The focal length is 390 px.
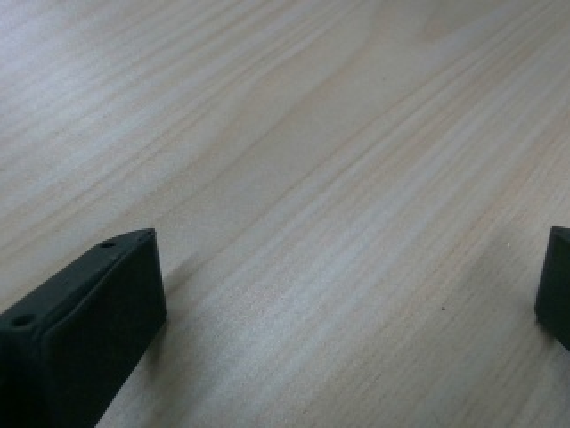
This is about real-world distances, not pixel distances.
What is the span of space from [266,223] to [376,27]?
0.107 m

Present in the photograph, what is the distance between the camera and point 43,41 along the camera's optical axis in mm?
172

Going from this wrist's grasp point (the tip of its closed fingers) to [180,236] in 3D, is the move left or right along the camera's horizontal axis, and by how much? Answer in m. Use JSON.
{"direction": "left", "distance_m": 0.053}

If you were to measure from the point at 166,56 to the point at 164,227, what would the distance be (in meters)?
0.079

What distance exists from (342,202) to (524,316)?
0.066 m

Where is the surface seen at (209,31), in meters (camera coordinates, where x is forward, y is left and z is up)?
(0.172, 0.032, 0.080)

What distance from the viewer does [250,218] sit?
13.1 centimetres

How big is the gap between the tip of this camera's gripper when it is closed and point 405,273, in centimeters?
2.2

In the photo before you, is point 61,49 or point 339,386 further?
point 61,49

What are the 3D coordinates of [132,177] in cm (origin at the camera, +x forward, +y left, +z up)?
(14.0, 5.3, 1.3)

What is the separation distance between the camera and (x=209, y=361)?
0.363ft

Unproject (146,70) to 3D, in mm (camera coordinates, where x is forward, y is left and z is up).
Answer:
(162, 56, 58)

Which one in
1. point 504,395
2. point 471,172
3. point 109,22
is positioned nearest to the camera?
point 504,395

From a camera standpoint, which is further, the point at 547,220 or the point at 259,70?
the point at 259,70

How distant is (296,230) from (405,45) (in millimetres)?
100

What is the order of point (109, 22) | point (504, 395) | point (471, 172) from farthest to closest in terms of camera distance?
point (109, 22) > point (471, 172) > point (504, 395)

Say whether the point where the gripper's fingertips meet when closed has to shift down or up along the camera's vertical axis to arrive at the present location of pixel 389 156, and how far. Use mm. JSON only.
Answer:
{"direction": "up", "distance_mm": 29}

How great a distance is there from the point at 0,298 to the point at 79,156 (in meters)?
0.053

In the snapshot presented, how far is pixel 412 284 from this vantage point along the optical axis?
0.383 ft

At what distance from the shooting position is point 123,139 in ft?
0.484

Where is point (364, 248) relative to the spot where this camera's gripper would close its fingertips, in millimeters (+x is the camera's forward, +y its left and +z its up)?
(11, -6, -4)

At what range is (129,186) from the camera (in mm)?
139

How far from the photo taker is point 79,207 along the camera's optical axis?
0.443ft

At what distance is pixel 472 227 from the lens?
0.124 metres

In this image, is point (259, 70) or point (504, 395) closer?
point (504, 395)

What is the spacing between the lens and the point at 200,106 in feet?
0.503
